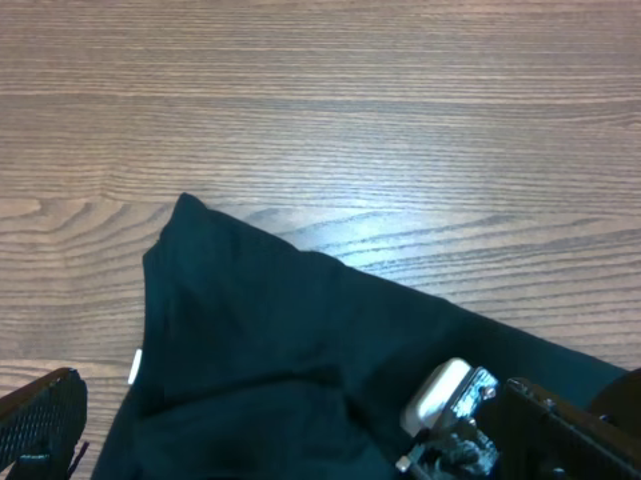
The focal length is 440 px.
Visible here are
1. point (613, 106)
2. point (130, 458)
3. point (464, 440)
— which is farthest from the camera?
point (613, 106)

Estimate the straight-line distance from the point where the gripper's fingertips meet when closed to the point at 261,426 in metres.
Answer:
0.23

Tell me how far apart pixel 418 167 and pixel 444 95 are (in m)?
0.07

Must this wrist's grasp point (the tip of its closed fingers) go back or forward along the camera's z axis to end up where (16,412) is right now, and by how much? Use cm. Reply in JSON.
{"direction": "back", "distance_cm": 2.5}

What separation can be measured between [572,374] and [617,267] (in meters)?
0.10

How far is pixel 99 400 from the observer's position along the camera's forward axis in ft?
1.01

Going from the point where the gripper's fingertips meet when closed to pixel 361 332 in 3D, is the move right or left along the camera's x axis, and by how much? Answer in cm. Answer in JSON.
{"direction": "right", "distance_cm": 3.6}

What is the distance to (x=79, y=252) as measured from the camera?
32.2 centimetres

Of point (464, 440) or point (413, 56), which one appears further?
point (413, 56)

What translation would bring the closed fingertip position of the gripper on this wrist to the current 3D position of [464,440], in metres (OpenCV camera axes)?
(0.072, 0.058, 0.106)

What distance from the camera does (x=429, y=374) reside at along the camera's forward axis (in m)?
0.33

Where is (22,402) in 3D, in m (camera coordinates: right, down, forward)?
(-0.052, 0.028, 0.072)

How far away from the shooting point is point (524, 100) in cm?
37.1

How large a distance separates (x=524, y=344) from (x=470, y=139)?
0.545 feet

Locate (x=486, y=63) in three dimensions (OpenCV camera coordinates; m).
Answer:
(0.139, -0.149, 0.372)

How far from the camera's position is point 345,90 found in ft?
1.18

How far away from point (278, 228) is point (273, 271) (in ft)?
0.12

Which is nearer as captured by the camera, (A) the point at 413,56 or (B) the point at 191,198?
(B) the point at 191,198

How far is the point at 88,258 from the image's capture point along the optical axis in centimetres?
32.2

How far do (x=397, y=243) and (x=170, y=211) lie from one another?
17.9 cm

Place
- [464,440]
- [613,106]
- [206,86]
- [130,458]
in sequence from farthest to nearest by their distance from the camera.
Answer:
[613,106] > [206,86] > [130,458] > [464,440]

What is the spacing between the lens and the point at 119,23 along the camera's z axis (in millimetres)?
349

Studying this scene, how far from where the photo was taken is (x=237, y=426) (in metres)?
0.30

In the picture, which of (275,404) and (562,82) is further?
(562,82)

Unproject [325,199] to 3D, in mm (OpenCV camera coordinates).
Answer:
(3, -32, 345)

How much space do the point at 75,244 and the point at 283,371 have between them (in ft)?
0.61

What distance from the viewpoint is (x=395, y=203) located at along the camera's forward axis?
1.146ft
